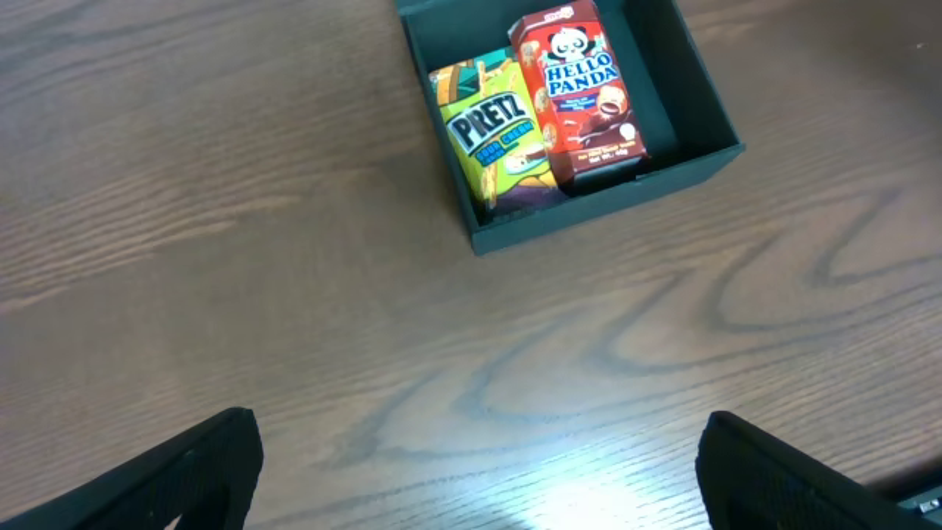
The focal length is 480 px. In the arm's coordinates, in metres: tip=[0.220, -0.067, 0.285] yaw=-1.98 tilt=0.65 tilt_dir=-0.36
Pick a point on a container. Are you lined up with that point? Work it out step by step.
Container: at (589, 199)
Spot straight below the gripper: (488, 379)
Offset right in the picture ≈ 0.070 m
Offset up in the picture ≈ 0.125 m
Picture right, in the arm's axes = (cos(yaw), sin(yaw)) = (cos(-1.98), sin(-1.98)) = (-0.398, -0.917)
Picture up, in the arm's axes = (-sin(yaw), cos(yaw)) = (0.917, -0.398)
Move = offset right × picture right + offset up × picture up = 0.070 × (-0.398, -0.917) + 0.125 × (0.917, -0.398) = (0.087, -0.114) m
Target = tip + move = (0.220, -0.067) + (0.087, -0.114) = (0.307, -0.181) m
Distance to move = √(0.087² + (-0.114)²) = 0.143 m
Lined up (within 0.02 m)? 0.143 ≥ 0.02, so no
